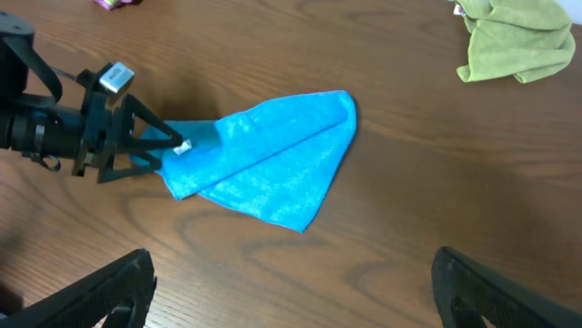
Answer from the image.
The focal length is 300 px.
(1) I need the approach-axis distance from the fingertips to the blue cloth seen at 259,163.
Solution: 31.7 centimetres.
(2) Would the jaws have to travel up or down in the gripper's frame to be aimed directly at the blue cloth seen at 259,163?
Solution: Down.
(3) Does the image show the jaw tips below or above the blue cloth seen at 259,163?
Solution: Below.
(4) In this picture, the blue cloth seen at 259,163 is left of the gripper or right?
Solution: Left.
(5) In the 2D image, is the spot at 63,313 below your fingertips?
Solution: Yes.
